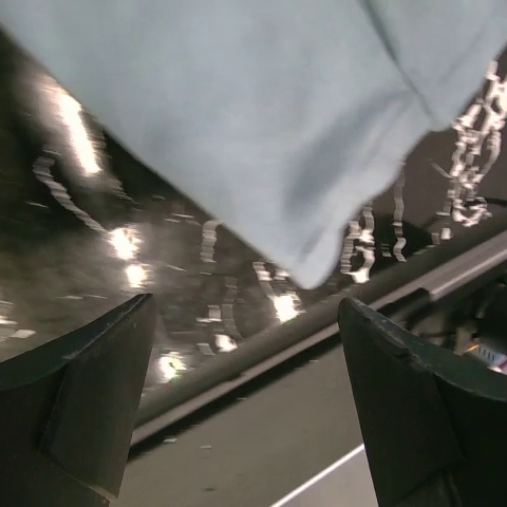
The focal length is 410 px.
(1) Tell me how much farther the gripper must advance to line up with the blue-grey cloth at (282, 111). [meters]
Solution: ~0.110 meters
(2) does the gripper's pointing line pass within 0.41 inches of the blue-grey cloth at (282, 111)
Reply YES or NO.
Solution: NO
